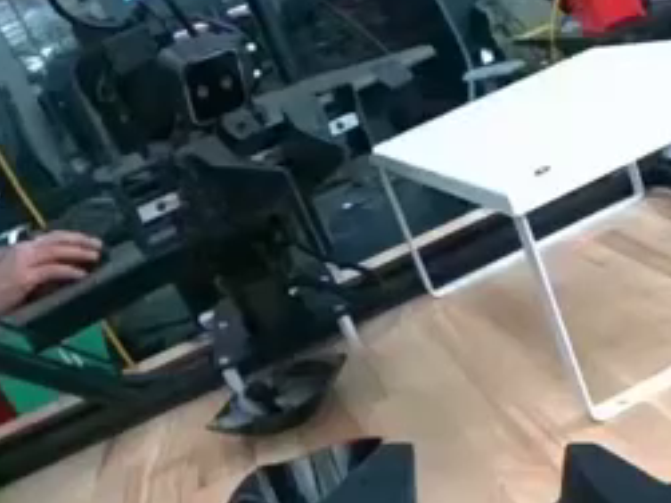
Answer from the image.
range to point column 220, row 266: 74 cm.
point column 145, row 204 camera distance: 56 cm.
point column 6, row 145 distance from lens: 375 cm.
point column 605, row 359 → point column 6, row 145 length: 360 cm.
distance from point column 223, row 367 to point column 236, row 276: 8 cm.
